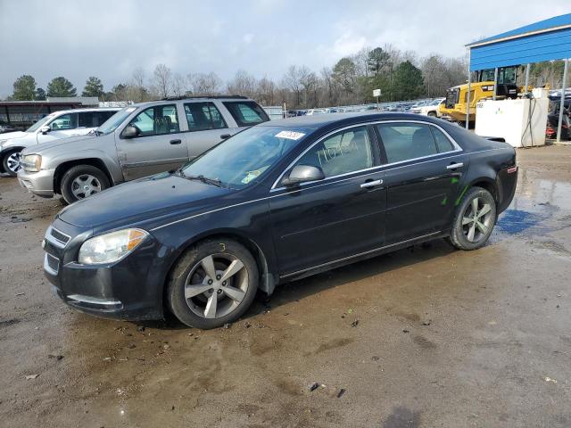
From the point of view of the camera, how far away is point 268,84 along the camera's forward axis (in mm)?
78438

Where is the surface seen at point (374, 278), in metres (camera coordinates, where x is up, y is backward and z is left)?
(-0.66, -4.76, -0.90)

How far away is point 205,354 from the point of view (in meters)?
3.44

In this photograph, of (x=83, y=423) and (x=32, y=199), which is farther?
(x=32, y=199)

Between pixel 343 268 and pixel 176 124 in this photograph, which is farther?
pixel 176 124

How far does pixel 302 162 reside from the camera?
415 centimetres

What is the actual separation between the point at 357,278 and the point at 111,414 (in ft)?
8.84

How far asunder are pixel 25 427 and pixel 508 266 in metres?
4.52

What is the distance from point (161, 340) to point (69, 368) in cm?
67

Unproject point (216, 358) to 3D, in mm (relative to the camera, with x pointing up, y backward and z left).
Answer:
(-1045, -3383, 498)

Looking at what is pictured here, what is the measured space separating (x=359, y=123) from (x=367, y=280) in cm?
156

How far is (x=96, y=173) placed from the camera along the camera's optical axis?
27.3ft

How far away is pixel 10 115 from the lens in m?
26.1

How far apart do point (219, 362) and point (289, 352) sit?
507mm

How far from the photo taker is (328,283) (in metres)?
4.66

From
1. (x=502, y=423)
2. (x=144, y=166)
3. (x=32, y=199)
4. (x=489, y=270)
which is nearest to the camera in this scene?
(x=502, y=423)

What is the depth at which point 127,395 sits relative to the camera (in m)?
3.00

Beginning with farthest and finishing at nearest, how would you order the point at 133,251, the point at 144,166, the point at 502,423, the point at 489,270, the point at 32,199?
1. the point at 32,199
2. the point at 144,166
3. the point at 489,270
4. the point at 133,251
5. the point at 502,423

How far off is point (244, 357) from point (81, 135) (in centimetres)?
687

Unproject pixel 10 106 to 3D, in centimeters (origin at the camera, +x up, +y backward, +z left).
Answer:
(598, -2611, 1531)

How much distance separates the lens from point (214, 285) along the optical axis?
3.73 metres

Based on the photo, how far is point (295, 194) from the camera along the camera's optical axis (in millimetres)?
4012

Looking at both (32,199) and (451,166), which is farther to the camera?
(32,199)
